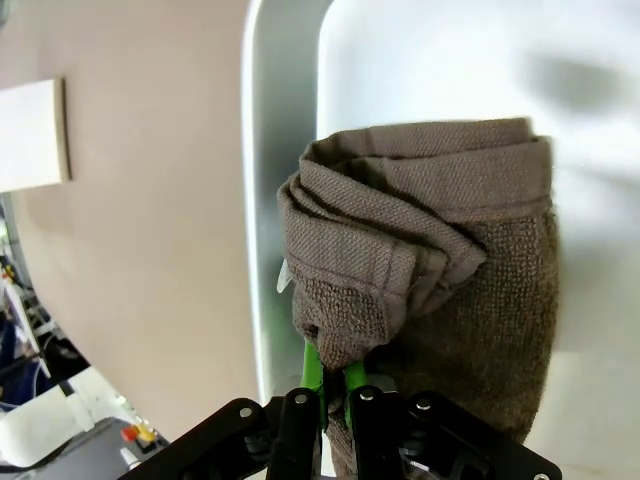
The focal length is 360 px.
How far is the surface at (351, 78) from the surface at (151, 461)?
A) 21.9 centimetres B) 8.3 centimetres C) 5.1 centimetres D) 13.5 centimetres
Answer: D)
Let me know how far beyond the surface at (151, 461) the surface at (408, 308) sits along the viewing direction.
A) 15.4 centimetres B) 29.0 centimetres C) 4.4 centimetres D) 8.2 centimetres
Answer: C)
Distance, the surface at (438, 195) to the surface at (46, 351)?
A) 427.9 centimetres B) 242.0 centimetres
Answer: B)
How much distance separates the camera from the surface at (438, 195)?
A) 83.4 centimetres B) 21.0 centimetres C) 10.6 centimetres D) 41.9 centimetres
Answer: C)
Could you figure out which of the surface at (68, 72) and the surface at (351, 78) is farther away?
A) the surface at (351, 78) B) the surface at (68, 72)
Answer: B)
Depth estimate for the surface at (490, 99), please.
A) 10.0 centimetres B) 4.8 centimetres
Answer: A)
How far is the surface at (46, 351) from me, looking through this camera?
A) 420.0 centimetres B) 267.9 centimetres C) 170.8 centimetres D) 658.7 centimetres
Answer: C)
